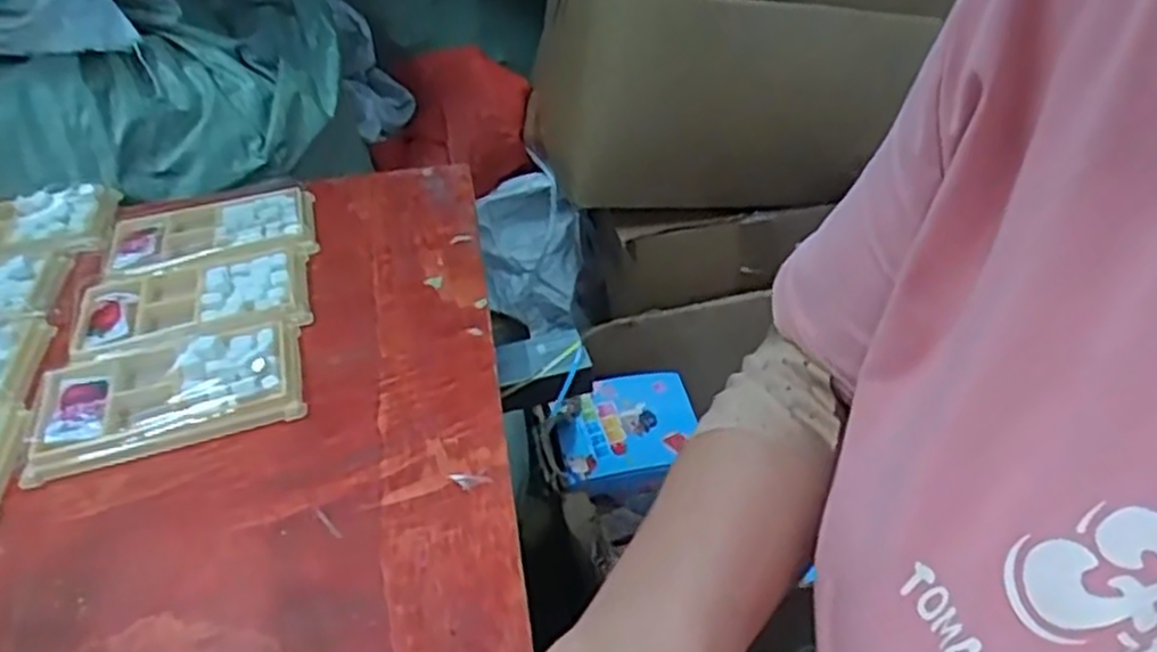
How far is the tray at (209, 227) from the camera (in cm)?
57.0
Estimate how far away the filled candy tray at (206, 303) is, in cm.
50.2
